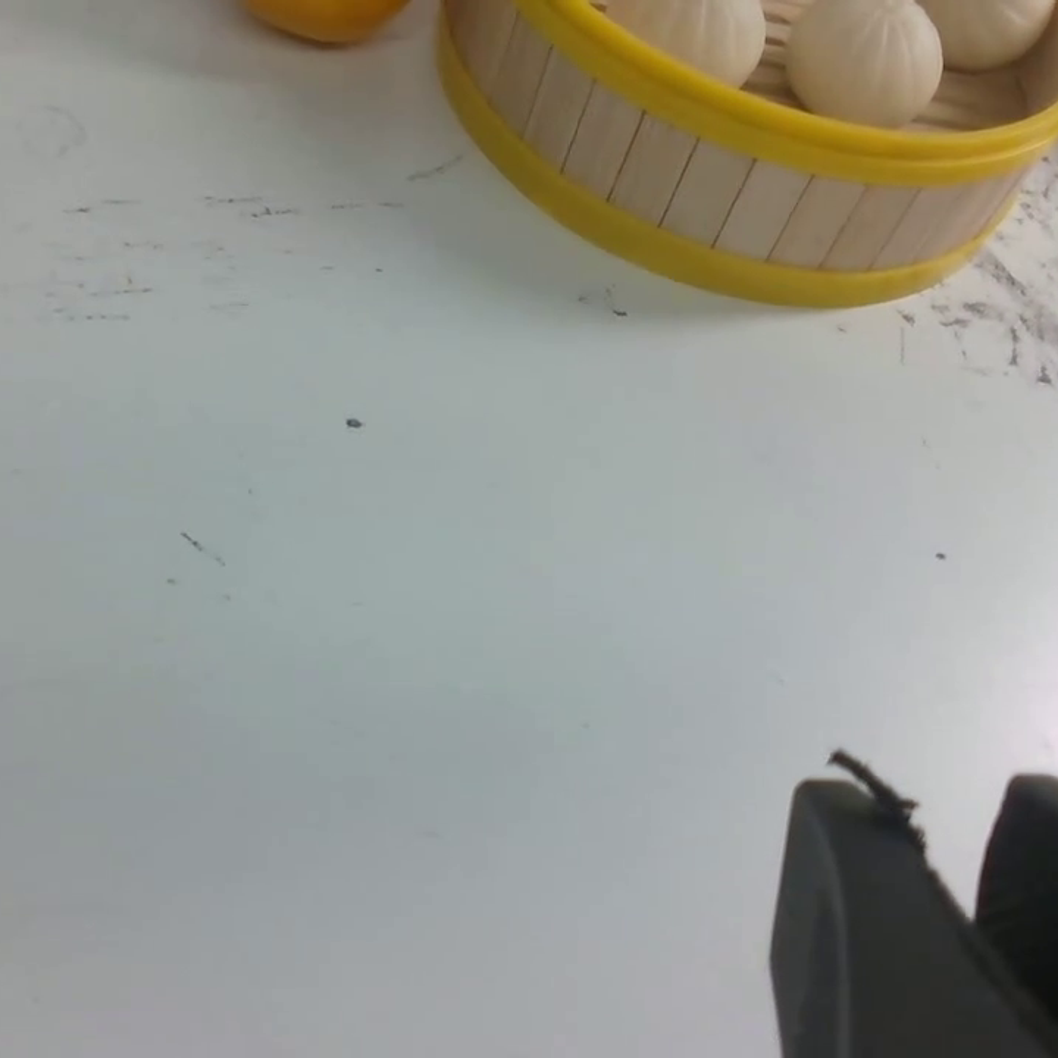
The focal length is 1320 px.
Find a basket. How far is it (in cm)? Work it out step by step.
Pixel: (788, 207)
Opposite edges: (485, 153), (1044, 153)
Size in pixels = 1044 - 485 = 559 px
True size ≈ 17.7 cm
Distance = focal length * true size / size in pixels = 1320 * 17.7 / 559 = 41.8 cm
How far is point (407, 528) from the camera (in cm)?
35.8
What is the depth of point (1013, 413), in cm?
43.3
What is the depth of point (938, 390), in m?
0.432
